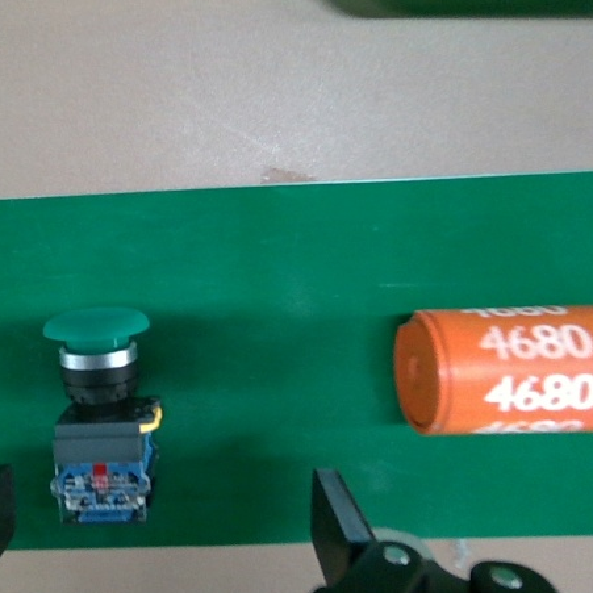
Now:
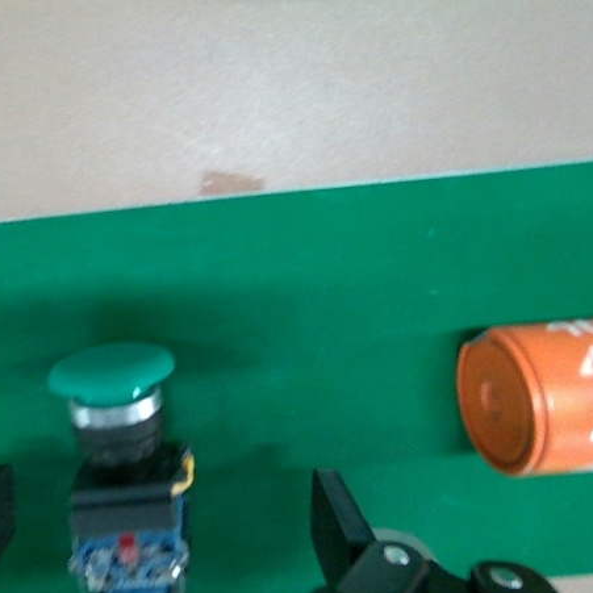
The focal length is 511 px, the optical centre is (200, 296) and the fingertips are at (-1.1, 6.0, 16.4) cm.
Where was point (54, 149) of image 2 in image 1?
[134, 141]
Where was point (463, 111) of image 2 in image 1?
[497, 126]
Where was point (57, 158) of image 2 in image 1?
[136, 149]
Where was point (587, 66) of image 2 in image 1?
out of view
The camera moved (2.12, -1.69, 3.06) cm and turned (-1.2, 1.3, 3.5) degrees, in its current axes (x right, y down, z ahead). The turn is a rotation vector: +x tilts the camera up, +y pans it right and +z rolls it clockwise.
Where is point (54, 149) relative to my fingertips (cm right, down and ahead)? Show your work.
Same point in image 1: (134, 141)
Lens distortion: small
Without the rotation = (134, 141) rotated by (1.2, -1.3, -3.5) degrees = (112, 133)
Disparity in x = 112 - 54 = 58 px
Pixels from centre = 112 - 200 = -88 px
Depth = (focal length × move right - pixels from centre × move ahead) / disparity = (511 × 2.12 - (-88) × 3.06) / 58 = (1083.32 - (-269.28)) / 58 = 1352.6 / 58 = 23.3 cm
Right of the camera = (x - centre x) × depth / focal length = (54 - 200) × 23.3 / 511 = -6.7 cm
Down from the camera = (y - centre y) × depth / focal length = (149 - 296) × 23.3 / 511 = -6.7 cm
Offset = (right, down, depth) - fingertips = (-6.7, -6.7, 23.3) - (-1.1, 6.0, 16.4) = (-5.6, -12.7, 6.9) cm
Would closing now pinch that exact spot? no
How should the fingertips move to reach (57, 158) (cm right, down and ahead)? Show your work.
Same point in image 1: (136, 149)
Lens distortion: small
Without the rotation = (136, 149) rotated by (1.2, -1.3, -3.5) degrees = (114, 141)
Disparity in x = 114 - 57 = 57 px
Pixels from centre = 114 - 200 = -86 px
Depth = (focal length × move right - pixels from centre × move ahead) / disparity = (511 × 2.12 - (-86) × 3.06) / 57 = (1083.32 - (-263.16)) / 57 = 1346.48 / 57 = 23.6 cm
Right of the camera = (x - centre x) × depth / focal length = (57 - 200) × 23.6 / 511 = -6.6 cm
Down from the camera = (y - centre y) × depth / focal length = (158 - 296) × 23.6 / 511 = -6.4 cm
Offset = (right, down, depth) - fingertips = (-6.6, -6.4, 23.6) - (-1.1, 6.0, 16.4) = (-5.5, -12.4, 7.2) cm
Would closing now pinch that exact spot? no
